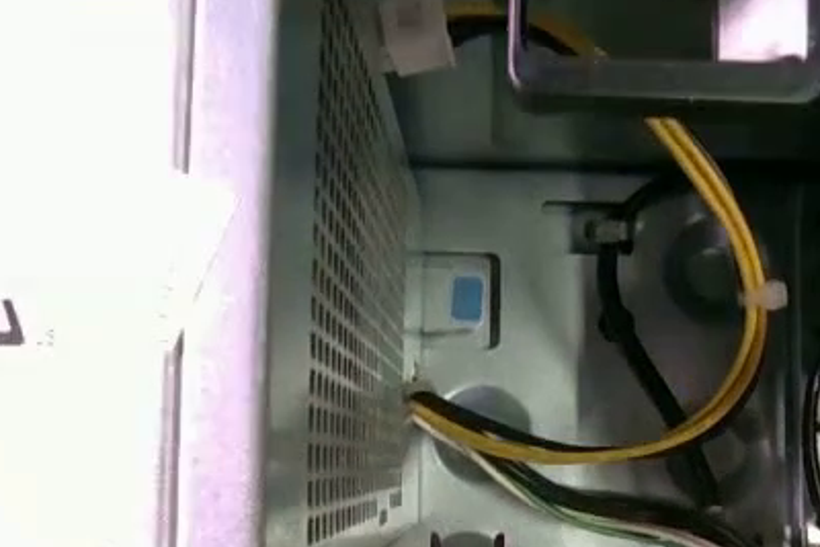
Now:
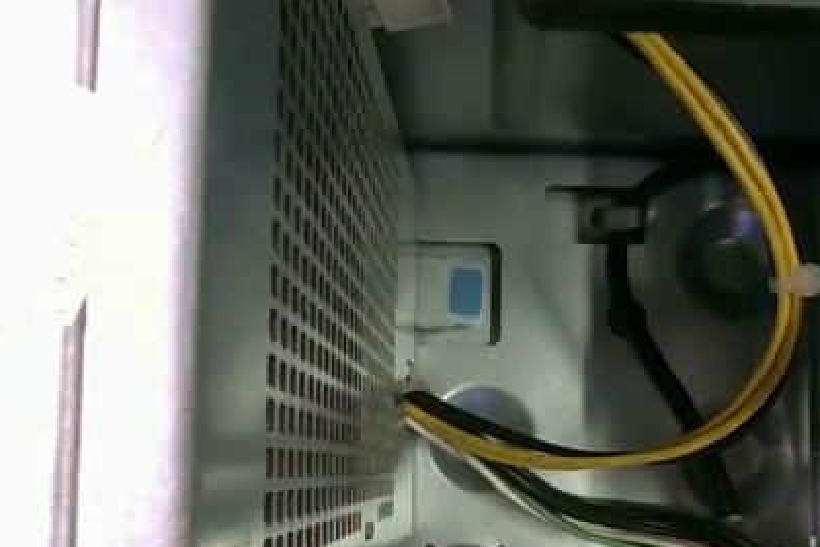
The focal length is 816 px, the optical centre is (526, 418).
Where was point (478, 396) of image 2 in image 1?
[479, 395]
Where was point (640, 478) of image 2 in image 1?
[628, 471]
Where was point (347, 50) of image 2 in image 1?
[365, 98]
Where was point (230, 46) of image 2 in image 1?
[286, 130]
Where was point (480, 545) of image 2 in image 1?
[481, 533]
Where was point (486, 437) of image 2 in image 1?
[487, 433]
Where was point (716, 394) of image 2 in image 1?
[697, 394]
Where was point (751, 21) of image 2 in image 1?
[694, 110]
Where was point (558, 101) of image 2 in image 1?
[552, 126]
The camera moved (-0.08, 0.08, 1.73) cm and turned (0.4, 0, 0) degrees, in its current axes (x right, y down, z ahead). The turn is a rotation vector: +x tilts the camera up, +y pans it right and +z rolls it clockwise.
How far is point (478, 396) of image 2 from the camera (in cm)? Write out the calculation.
In image 1: (479, 395)
Lens distortion: small
Without the rotation = (479, 395) rotated by (-0.4, 0, 0) degrees = (479, 401)
Parallax in y = 401 - 396 = 5 px, too small to triangulate
Depth by eye ~ 20.8 cm
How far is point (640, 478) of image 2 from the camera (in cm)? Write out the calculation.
In image 1: (628, 471)
Lens distortion: small
Without the rotation = (628, 471) rotated by (-0.4, 0, 0) degrees = (628, 477)
Parallax in x = 628 - 640 = -12 px
Pixels from centre = 628 - 526 = 102 px
Depth = (focal length * move right - pixels from centre * move ahead) / parallax = (816 * (-0.08) - 102 * 1.73) / (-12) = (-65.28 - 176.46) / (-12) = -241.74 / (-12) = 20.1 cm
